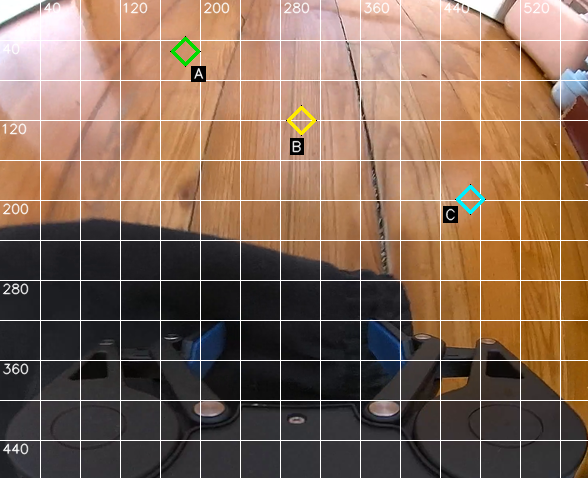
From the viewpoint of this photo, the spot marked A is 12.8 inches away.
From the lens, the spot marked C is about 10.6 inches away.
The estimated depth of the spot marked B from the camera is 11.1 inches.
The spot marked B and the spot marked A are 8.4 inches apart.
